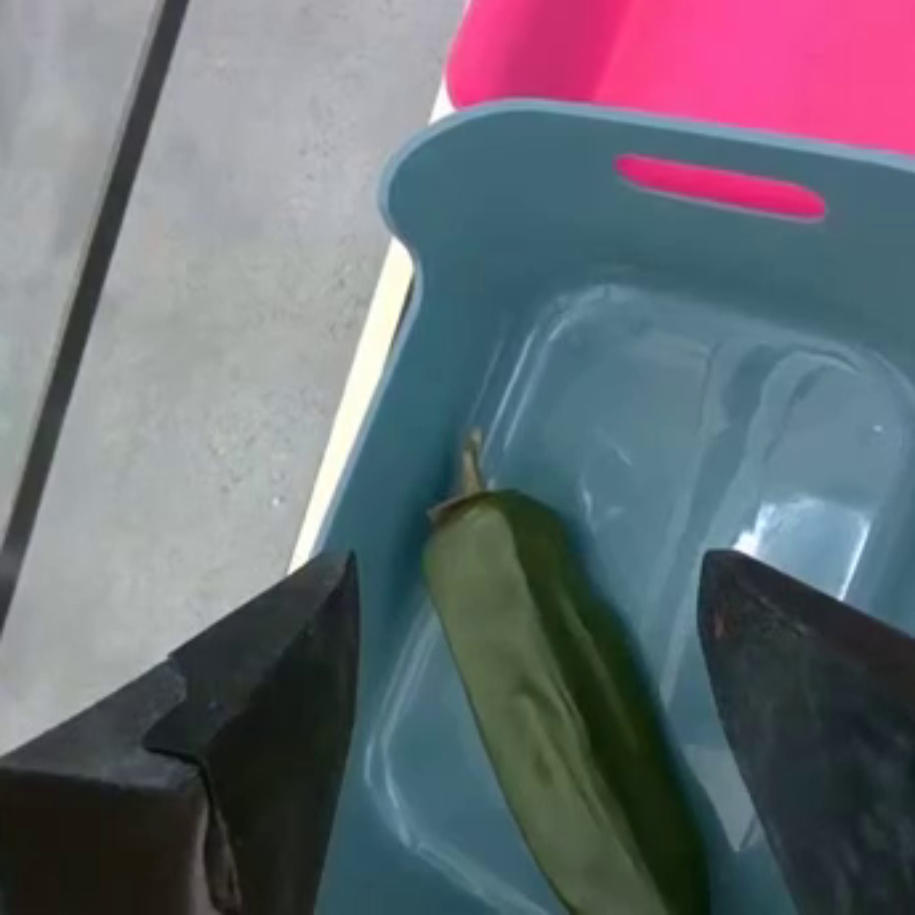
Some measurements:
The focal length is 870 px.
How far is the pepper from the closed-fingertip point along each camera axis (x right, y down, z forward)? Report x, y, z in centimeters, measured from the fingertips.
(1.6, 4.0, 9.9)
